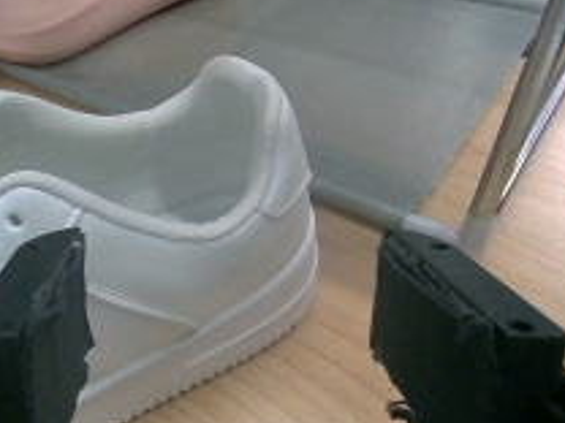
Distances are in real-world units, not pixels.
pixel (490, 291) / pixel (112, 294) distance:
11.8 cm
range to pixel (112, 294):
17.2 cm
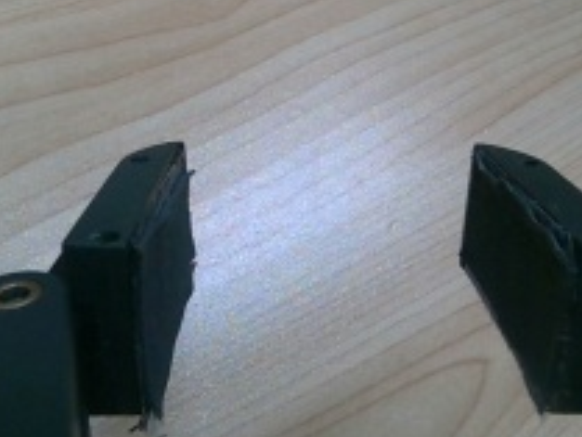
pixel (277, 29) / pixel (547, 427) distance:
13.4 cm
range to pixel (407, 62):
19.4 cm
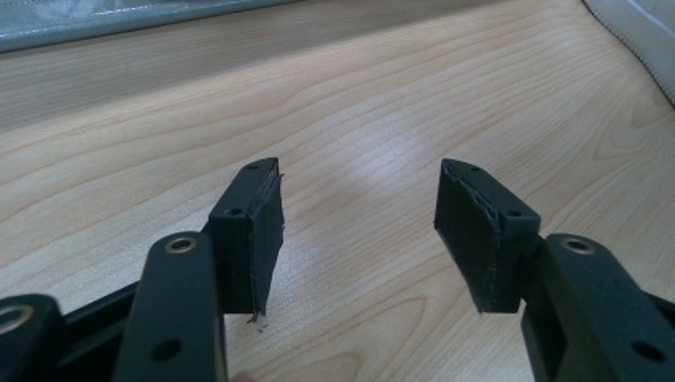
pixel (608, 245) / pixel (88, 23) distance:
31.0 cm
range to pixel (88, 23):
17.3 cm
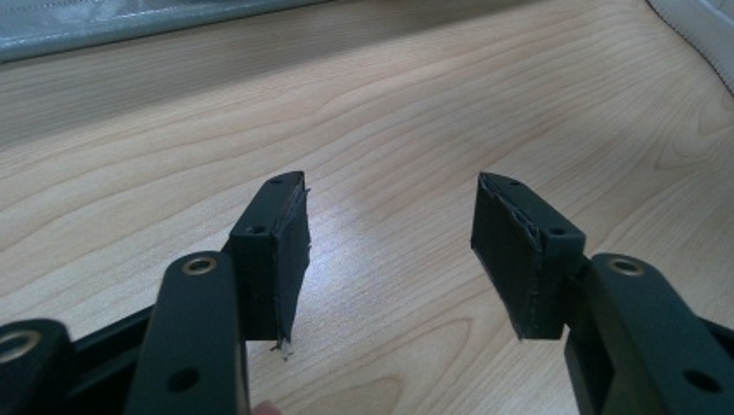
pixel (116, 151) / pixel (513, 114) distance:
20.9 cm
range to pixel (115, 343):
6.7 cm
